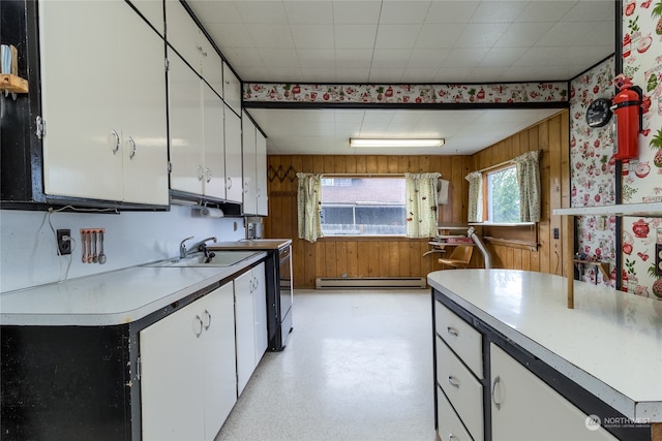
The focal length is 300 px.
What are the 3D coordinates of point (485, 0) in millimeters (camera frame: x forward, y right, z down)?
(1846, 961, -1369)

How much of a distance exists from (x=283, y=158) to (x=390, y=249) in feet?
7.94

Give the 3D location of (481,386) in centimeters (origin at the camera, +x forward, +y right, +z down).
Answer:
(104, 53, 58)

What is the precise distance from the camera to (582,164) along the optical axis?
9.30 feet

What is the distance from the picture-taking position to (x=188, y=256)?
2375 mm

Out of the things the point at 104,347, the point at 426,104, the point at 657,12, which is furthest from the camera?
the point at 426,104

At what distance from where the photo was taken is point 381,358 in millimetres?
2578

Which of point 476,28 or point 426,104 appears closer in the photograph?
point 476,28

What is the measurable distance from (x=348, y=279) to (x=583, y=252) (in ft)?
10.4

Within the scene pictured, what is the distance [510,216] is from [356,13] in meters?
3.53

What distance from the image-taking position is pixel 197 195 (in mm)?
2029

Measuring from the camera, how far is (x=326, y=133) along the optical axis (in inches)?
153

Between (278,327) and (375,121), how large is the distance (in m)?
2.45

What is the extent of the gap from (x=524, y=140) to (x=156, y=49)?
400 centimetres

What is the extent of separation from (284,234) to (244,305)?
316 centimetres

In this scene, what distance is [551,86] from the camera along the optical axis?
2.96 meters

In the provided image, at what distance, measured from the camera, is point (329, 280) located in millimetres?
5090

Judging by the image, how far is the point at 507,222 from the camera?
13.7 ft

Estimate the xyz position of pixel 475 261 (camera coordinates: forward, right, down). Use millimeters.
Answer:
(5125, 2489, 714)

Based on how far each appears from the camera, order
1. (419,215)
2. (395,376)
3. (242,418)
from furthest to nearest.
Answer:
(419,215)
(395,376)
(242,418)

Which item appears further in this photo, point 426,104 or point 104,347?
point 426,104

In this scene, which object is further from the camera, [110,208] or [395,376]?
[395,376]

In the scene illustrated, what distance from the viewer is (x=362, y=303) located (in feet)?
14.0
